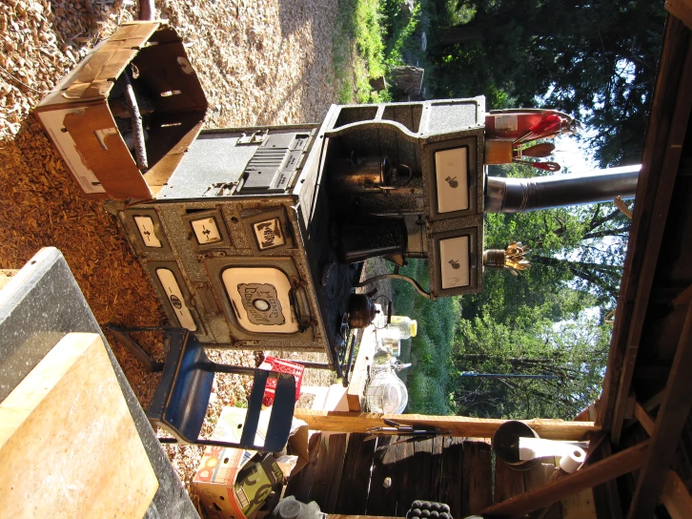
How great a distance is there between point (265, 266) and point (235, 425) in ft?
5.01

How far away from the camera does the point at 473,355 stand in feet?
60.5

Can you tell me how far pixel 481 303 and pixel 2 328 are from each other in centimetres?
2034

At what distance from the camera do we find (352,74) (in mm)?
10618

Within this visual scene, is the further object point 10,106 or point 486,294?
point 486,294

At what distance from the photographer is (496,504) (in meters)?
3.54

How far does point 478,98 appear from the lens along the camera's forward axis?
384cm

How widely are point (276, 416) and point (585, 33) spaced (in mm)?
12574

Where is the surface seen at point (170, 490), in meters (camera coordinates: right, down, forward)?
(-0.74, 0.97, 2.17)

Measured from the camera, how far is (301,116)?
835 cm

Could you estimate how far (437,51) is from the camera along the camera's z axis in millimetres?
16167

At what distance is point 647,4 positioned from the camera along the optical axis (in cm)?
1181

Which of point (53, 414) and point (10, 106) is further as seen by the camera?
point (10, 106)

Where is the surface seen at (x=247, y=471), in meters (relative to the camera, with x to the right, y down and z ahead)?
(-0.77, 1.65, 4.01)

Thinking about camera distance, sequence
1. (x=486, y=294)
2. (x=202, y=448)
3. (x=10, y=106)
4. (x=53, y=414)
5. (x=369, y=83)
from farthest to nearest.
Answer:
(x=486, y=294)
(x=369, y=83)
(x=202, y=448)
(x=10, y=106)
(x=53, y=414)

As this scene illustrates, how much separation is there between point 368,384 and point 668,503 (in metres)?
3.36

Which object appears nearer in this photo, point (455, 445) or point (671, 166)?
point (671, 166)

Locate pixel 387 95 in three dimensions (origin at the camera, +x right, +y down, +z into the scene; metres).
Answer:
(0.97, -3.84, 12.06)

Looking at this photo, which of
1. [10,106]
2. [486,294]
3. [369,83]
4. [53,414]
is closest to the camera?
[53,414]

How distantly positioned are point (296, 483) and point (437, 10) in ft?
51.6

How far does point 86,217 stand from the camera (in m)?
3.80

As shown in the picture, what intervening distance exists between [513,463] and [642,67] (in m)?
12.1

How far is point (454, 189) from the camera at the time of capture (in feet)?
11.5
